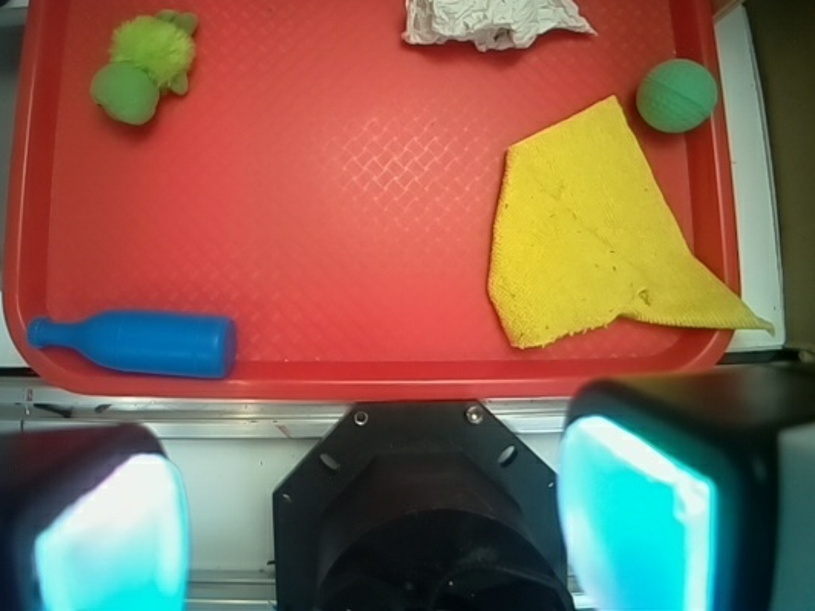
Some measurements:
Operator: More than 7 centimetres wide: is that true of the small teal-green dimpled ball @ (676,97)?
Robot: no
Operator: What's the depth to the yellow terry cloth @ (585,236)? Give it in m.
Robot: Roughly 0.29 metres.
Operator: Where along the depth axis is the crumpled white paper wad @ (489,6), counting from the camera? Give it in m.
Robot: Its depth is about 0.29 metres.
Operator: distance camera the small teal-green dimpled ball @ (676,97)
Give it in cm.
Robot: Approximately 28 centimetres.
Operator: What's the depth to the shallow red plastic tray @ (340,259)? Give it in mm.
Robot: 293 millimetres or so.
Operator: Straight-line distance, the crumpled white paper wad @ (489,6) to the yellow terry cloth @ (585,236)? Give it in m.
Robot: Straight line: 0.15 metres.
